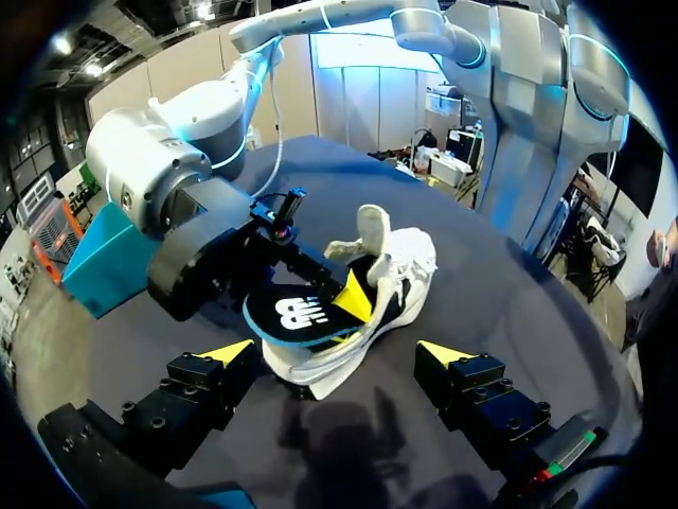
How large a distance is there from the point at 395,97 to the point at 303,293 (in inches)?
113.63

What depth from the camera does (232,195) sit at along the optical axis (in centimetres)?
16.1

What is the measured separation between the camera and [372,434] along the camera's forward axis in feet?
0.620

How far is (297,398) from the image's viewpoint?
0.735 ft

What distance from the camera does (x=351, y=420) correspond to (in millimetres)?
203

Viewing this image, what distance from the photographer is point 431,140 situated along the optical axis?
2.287 m

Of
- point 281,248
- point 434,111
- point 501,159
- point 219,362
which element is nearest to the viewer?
point 219,362

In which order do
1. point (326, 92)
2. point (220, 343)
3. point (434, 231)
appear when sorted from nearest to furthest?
point (220, 343), point (434, 231), point (326, 92)

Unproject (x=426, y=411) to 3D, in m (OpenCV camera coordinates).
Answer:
(0.103, 0.175, 0.200)

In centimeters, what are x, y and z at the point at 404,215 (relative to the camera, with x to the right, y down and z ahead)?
(14.4, -9.4, 46.0)

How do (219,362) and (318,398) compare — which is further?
(318,398)

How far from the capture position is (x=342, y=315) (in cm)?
17.1

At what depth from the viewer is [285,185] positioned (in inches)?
23.37

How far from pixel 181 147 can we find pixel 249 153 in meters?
0.864

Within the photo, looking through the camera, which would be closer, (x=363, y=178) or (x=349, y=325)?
(x=349, y=325)

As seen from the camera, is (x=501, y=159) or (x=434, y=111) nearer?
(x=501, y=159)

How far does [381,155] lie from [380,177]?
7.729 ft

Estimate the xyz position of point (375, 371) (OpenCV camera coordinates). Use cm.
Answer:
(4.6, 13.5, 24.4)

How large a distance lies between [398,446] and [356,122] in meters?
2.636

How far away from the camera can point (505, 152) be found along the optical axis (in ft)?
1.723

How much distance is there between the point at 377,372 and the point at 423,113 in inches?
127.32

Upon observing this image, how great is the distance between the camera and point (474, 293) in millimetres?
309

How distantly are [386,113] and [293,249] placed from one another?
9.125ft
